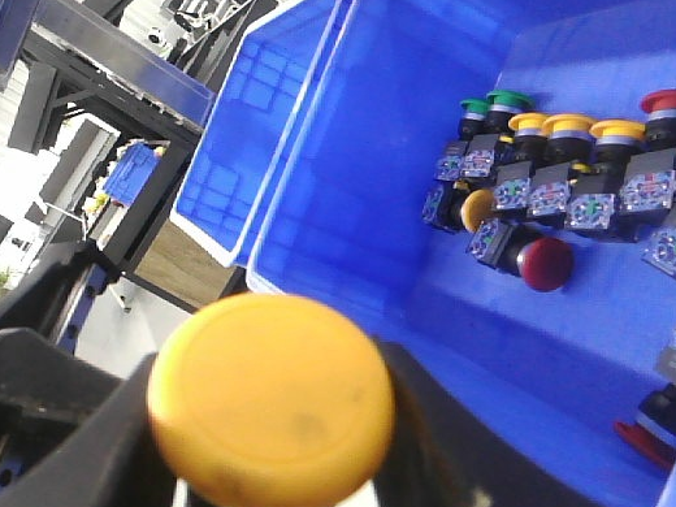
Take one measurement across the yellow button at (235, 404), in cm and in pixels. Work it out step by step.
True size ~ 3.5 cm
Opposite edges: (148, 404), (393, 404)
Size in pixels = 393 - 148 = 245 px
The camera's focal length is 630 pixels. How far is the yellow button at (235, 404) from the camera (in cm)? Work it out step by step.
Distance = focal length * true size / size in pixels = 630 * 3.5 / 245 = 9.0 cm
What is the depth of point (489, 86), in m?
0.60
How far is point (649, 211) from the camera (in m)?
0.35
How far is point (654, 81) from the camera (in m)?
0.41
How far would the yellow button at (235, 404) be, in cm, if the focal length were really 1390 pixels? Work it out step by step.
Distance = focal length * true size / size in pixels = 1390 * 3.5 / 245 = 19.9 cm
